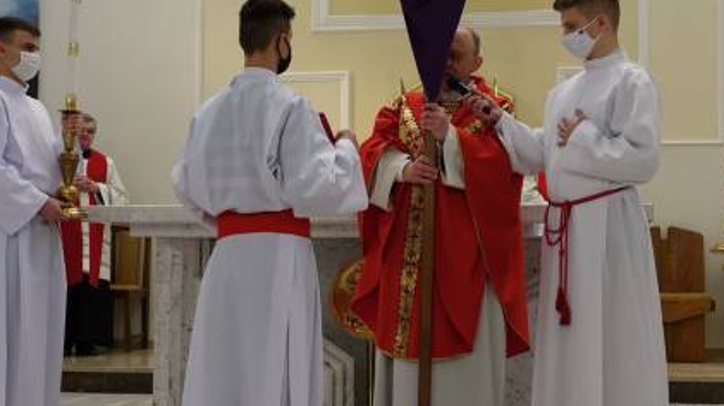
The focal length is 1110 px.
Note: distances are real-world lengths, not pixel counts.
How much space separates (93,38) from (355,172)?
659 centimetres

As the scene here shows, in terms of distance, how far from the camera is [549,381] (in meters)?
4.15

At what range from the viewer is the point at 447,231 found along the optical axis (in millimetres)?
4394

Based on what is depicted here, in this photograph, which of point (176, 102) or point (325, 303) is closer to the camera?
point (325, 303)

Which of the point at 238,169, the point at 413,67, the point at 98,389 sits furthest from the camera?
the point at 413,67

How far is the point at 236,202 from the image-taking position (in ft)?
12.0

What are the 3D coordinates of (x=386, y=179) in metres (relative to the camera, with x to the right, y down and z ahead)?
(0.10, -0.09, 4.46)

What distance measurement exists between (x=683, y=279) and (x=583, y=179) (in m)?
4.52

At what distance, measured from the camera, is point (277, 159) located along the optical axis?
3612 mm

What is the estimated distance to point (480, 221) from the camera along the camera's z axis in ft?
14.3

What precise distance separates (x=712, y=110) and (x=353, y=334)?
4629 millimetres

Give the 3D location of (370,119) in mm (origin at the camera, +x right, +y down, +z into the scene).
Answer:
(72, -686, 9144)

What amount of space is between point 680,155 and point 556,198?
470cm

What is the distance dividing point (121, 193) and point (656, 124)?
589 centimetres

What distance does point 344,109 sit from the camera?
9.14m

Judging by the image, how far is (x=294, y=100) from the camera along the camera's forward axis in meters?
3.64

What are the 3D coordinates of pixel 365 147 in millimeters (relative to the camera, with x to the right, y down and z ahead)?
(15, -229, 4562)

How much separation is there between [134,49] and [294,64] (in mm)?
1423

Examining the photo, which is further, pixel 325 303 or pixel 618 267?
pixel 325 303

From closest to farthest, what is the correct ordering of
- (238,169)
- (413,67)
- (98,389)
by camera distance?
(238,169), (98,389), (413,67)

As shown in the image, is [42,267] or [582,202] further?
[42,267]

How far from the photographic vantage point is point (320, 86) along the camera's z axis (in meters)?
9.21

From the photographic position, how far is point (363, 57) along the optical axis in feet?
30.1
